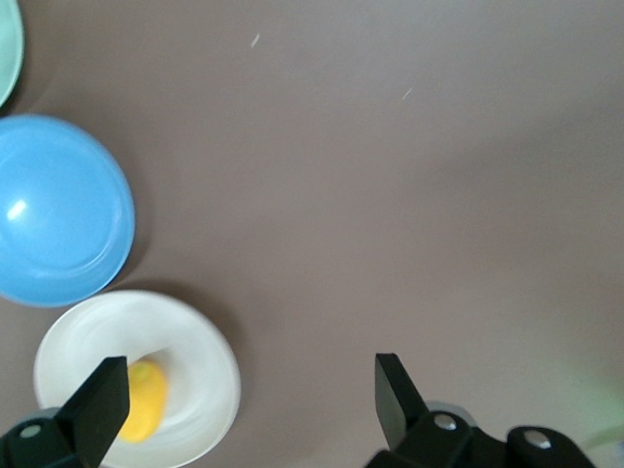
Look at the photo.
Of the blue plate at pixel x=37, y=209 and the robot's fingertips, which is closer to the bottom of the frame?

the robot's fingertips

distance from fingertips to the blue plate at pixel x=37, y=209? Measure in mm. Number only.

369

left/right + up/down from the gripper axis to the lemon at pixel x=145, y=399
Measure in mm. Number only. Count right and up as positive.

(-128, -171)

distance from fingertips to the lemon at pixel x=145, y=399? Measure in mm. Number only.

335

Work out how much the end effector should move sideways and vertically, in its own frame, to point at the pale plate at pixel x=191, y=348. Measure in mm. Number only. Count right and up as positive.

(-87, -132)

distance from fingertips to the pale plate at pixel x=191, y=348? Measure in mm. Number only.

336

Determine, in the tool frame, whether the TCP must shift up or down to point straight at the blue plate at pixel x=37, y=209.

up

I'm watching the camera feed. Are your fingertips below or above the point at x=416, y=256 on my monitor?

below

